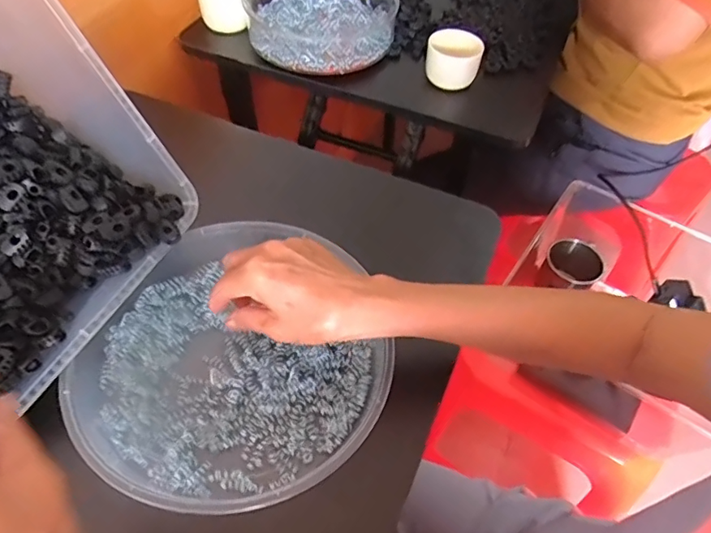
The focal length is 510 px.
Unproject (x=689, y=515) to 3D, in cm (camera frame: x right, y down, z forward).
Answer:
(15.8, 11.8, 23.5)

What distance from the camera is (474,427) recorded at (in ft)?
3.575

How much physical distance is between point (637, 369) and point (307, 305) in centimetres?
23.2

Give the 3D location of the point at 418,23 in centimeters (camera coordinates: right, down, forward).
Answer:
(9.0, -34.9, 72.8)

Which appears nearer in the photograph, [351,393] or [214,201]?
[351,393]

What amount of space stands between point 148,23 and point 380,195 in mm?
454

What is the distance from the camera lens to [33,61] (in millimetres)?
390

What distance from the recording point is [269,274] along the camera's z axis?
13.29 inches

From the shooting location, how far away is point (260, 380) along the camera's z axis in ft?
1.270

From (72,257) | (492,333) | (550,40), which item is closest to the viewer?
(492,333)

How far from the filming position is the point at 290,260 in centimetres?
34.7

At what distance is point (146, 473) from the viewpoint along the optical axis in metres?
0.346

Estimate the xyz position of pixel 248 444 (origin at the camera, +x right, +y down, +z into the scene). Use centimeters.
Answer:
(-7.6, 12.7, 36.0)

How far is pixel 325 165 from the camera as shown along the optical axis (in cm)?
48.2

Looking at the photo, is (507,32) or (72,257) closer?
(72,257)

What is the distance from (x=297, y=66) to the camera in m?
0.639

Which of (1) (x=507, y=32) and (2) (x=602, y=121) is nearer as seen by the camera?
(1) (x=507, y=32)

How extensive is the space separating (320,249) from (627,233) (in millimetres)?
753

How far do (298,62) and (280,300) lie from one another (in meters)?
0.408

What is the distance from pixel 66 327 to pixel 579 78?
0.803 m

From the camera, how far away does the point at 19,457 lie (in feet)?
0.707

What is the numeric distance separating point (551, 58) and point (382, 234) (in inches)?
18.12

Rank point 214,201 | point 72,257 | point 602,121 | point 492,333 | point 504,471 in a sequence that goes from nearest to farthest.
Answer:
1. point 492,333
2. point 72,257
3. point 214,201
4. point 602,121
5. point 504,471
